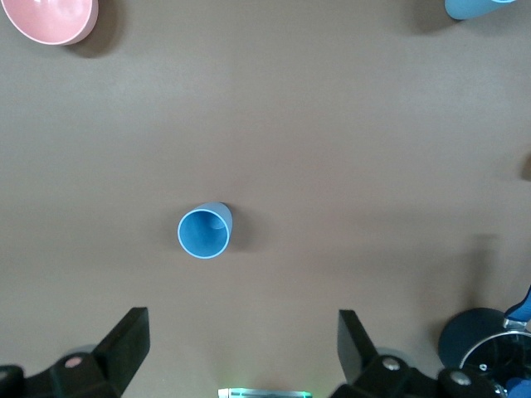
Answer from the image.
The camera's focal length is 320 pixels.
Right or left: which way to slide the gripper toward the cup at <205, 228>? Left, as far as I can tell.
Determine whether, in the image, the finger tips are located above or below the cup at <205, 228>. In the image, the finger tips are below the cup at <205, 228>.
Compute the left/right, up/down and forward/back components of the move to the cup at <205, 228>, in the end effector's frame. It's 9.6 cm to the left, 3.7 cm down and 40.5 cm forward.
